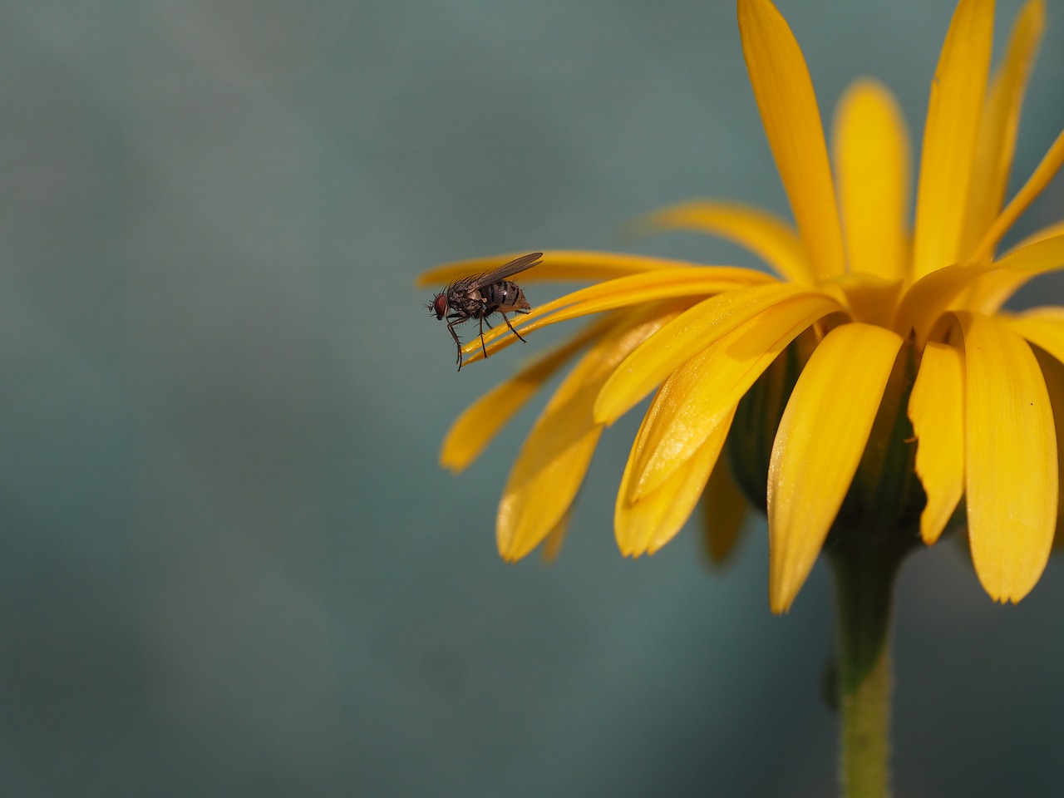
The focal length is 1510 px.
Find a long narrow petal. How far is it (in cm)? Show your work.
Position in the image: (619, 298)
Edges: (462, 349), (768, 274)
Apparent size = √((768 − 462)² + (349 − 274)²) = 315 px
True size ≈ 1.5 cm
Distance = focal length × true size / apparent size = 1510 × 1.5 / 315 = 7.2 cm
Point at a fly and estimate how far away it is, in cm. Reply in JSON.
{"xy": [485, 299], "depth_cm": 9.1}
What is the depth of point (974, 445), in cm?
6.4
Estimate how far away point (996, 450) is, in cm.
6.4
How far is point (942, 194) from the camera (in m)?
0.08
